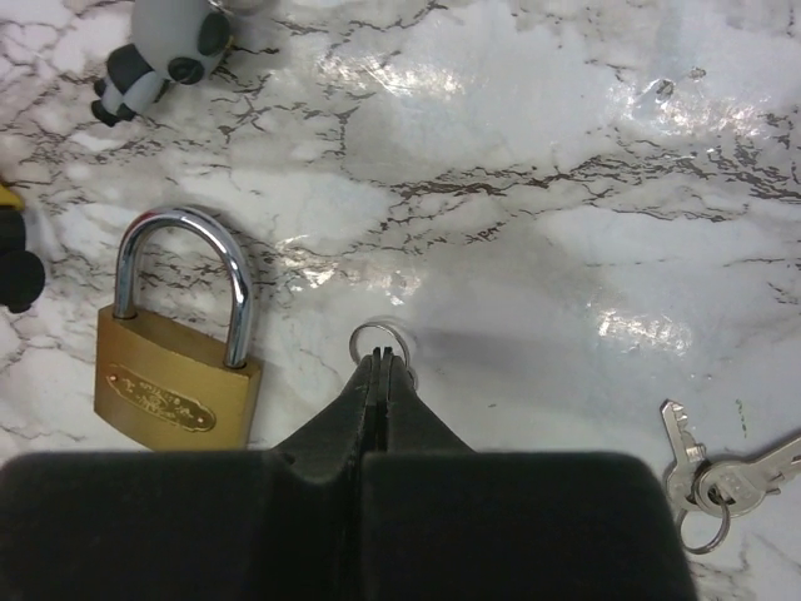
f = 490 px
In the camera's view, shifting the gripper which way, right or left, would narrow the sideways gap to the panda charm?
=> left
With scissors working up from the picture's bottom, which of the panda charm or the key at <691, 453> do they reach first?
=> the key
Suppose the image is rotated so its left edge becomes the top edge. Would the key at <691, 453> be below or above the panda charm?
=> below
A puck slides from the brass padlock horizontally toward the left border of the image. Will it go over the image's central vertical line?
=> no
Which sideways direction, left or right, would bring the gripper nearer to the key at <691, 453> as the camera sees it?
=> right
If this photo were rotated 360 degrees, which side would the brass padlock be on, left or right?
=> left
